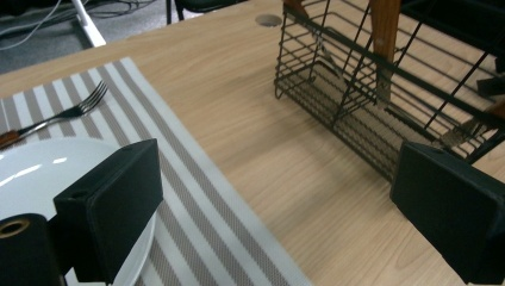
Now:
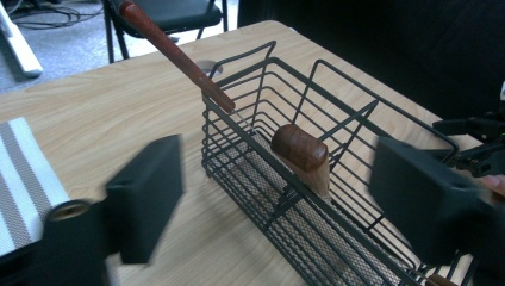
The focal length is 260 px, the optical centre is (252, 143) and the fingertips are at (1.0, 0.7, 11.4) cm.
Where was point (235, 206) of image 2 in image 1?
[303, 119]
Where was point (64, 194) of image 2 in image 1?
[167, 107]
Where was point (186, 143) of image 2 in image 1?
[257, 74]
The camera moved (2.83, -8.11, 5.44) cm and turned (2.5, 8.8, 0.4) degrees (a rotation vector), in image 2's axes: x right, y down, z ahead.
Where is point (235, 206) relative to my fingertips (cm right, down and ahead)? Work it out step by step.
Match in image 1: (303, 119)
Lens distortion: small
Without the rotation = (303, 119) rotated by (-2.5, -8.8, -0.4) degrees = (262, 131)
Shift in y = 131 - 206 = -75 px
Pixels from centre = 131 - 143 = -12 px
Depth = (focal length × move down - pixels from centre × move ahead) / shift = (260 × (-8.11) - (-12) × 5.44) / (-75) = (-2108.6 - (-65.28)) / (-75) = -2043.32 / (-75) = 27.2 cm
Right of the camera = (x - centre x) × depth / focal length = (235 - 252) × 27.2 / 260 = -1.8 cm
Down from the camera = (y - centre y) × depth / focal length = (206 - 143) × 27.2 / 260 = 6.6 cm
Offset = (right, down, depth) - fingertips = (-1.8, 6.6, 27.2) - (1.0, 0.7, 11.4) = (-2.8, 5.9, 15.8) cm
Between the fingers? no
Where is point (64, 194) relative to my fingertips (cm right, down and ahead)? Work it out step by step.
Match in image 1: (167, 107)
Lens distortion: small
Without the rotation = (167, 107) rotated by (-2.5, -8.8, -0.4) degrees = (120, 117)
Shift in y = 117 - 194 = -77 px
Pixels from centre = 117 - 143 = -26 px
Depth = (focal length × move down - pixels from centre × move ahead) / shift = (260 × (-8.11) - (-26) × 5.44) / (-77) = (-2108.6 - (-141.44)) / (-77) = -1967.16 / (-77) = 25.5 cm
Right of the camera ≈ -18.6 cm
Down from the camera ≈ 5.1 cm
Offset = (right, down, depth) - fingertips = (-18.6, 5.1, 25.5) - (1.0, 0.7, 11.4) = (-19.6, 4.4, 14.1) cm
Between the fingers? no
